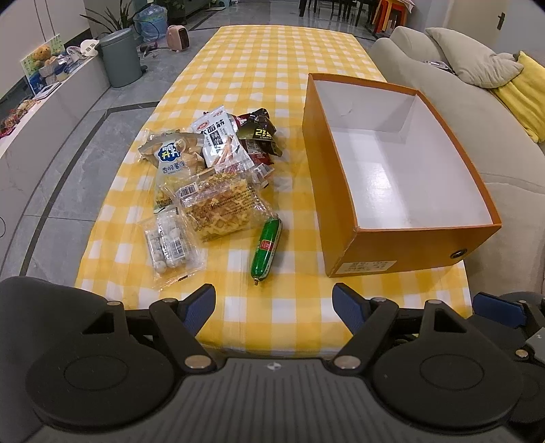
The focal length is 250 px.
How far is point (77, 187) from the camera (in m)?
0.857
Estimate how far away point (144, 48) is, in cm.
162.6
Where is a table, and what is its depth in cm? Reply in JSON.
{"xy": [273, 51], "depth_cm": 64.6}
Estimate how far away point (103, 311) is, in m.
0.077
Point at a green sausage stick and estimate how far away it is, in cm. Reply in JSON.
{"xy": [266, 250], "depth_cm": 30.1}
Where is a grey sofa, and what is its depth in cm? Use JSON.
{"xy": [426, 55], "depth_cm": 79.0}
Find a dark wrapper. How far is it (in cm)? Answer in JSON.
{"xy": [261, 133], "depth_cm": 35.5}
